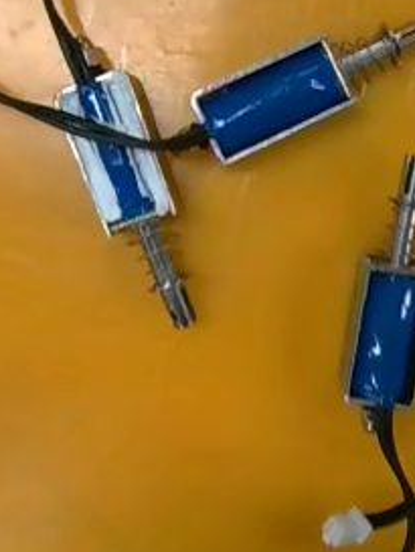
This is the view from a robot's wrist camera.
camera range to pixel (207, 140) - 0.155 meters
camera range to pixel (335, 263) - 0.171 meters
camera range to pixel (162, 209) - 0.157 meters
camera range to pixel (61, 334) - 0.179 meters
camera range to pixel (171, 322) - 0.176 meters
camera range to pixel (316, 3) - 0.162 meters
